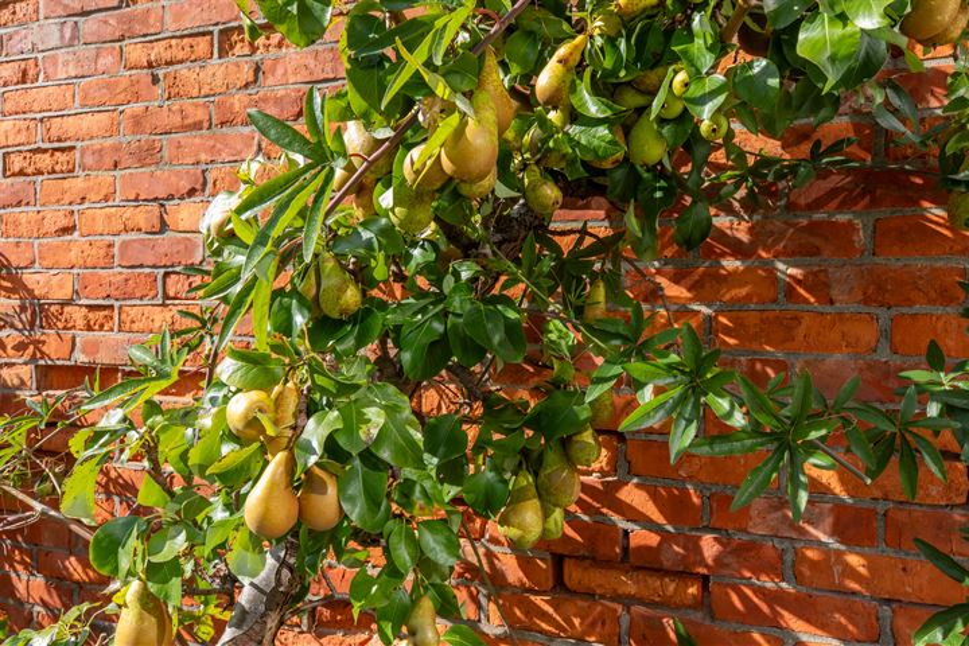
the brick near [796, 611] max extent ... 0.8 feet
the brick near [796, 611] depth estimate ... 5.9 feet
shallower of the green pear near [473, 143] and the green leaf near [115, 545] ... the green pear
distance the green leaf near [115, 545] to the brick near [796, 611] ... 3.1 feet
